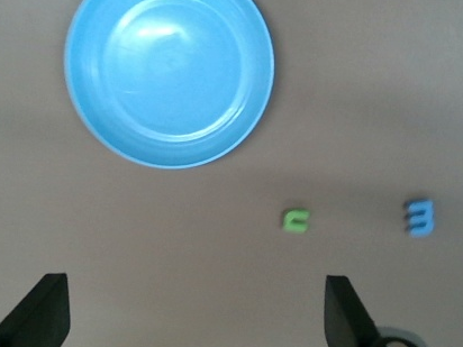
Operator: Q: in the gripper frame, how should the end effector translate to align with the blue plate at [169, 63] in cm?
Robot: left 4.4 centimeters, then up 10.9 centimeters
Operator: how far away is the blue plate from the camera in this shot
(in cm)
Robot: 43.2 centimeters
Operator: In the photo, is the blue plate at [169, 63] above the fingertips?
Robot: yes
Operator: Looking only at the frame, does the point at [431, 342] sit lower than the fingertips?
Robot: yes
